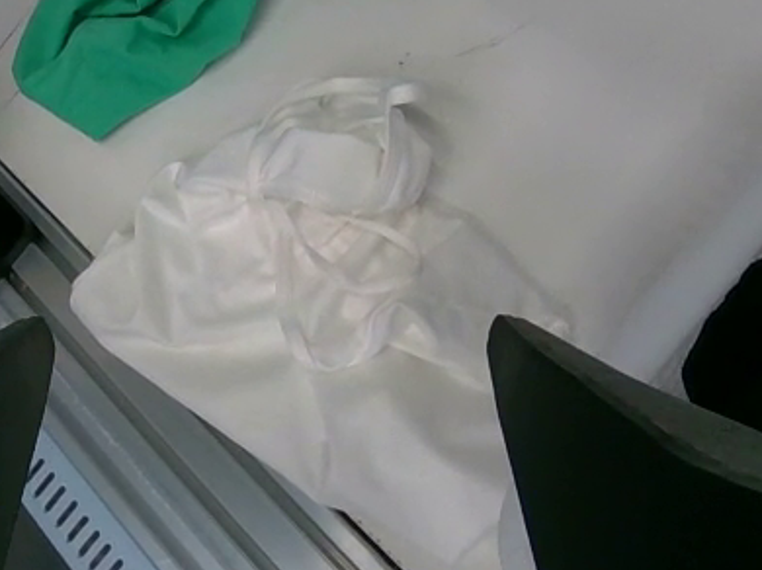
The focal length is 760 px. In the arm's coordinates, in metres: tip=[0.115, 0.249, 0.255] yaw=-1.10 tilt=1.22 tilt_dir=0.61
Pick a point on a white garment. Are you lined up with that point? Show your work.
White garment: pixel (303, 297)
Spot straight below the gripper: (453, 430)
Gap right in the picture: about -0.073 m
Gap up in the picture: about 0.072 m
Picture right, in the arm's axes = (cos(yaw), sin(yaw)) = (cos(-1.10), sin(-1.10)) = (0.454, -0.891)
Picture up, in the arm's axes = (-sin(yaw), cos(yaw)) = (0.891, 0.454)
Move = gap right * picture right + gap up * picture up = -0.073 * (0.454, -0.891) + 0.072 * (0.891, 0.454) = (0.031, 0.098) m
New position = tip + move = (0.115, 0.249) + (0.031, 0.098) = (0.146, 0.347) m
Distance to move = sqrt(0.031^2 + 0.098^2) = 0.103 m
Lined up (within 0.02 m)? 0.103 >= 0.02, so no
